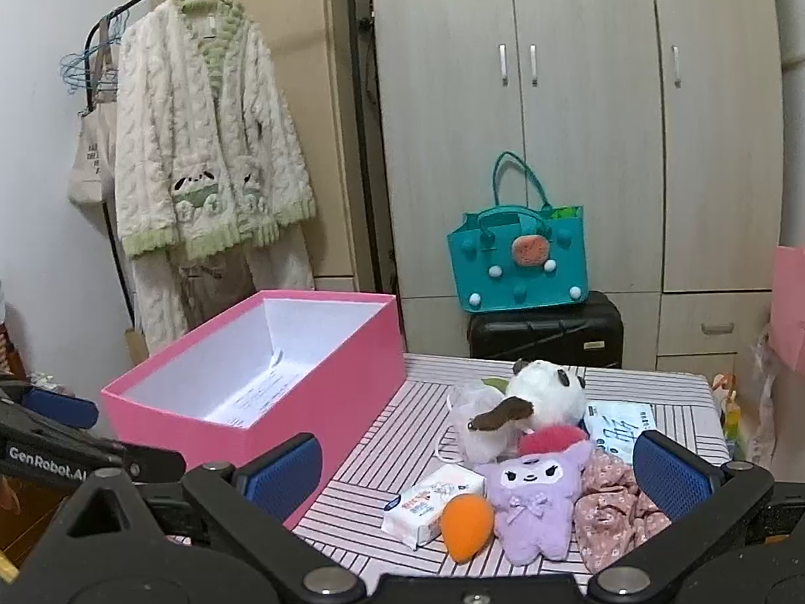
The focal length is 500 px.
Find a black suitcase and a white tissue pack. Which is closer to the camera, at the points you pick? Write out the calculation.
Black suitcase: pixel (543, 330), depth ~ 106.1 cm
White tissue pack: pixel (431, 503), depth ~ 35.7 cm
Compare the depths: 35.7 < 106.1
Closer to the camera: white tissue pack
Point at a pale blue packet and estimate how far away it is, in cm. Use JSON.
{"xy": [613, 420], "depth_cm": 45.8}
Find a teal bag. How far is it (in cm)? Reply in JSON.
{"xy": [518, 257], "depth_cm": 102.9}
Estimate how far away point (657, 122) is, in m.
1.069
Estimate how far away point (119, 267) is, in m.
1.322
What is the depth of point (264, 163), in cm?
114.1
